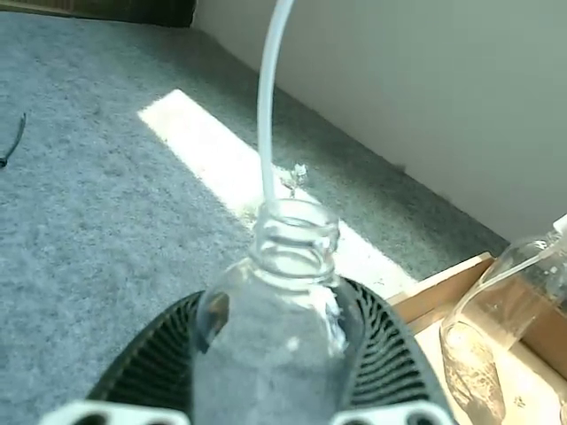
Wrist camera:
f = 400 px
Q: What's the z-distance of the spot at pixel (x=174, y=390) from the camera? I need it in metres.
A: ~0.085 m
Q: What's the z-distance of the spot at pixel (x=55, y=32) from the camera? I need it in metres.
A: ~0.506 m
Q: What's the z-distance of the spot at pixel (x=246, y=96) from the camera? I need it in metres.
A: ~0.527 m
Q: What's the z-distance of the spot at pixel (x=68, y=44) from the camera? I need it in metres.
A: ~0.486 m
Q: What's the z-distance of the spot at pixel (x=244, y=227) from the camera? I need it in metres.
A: ~0.314 m
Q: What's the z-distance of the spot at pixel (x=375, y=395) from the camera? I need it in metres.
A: ~0.083 m
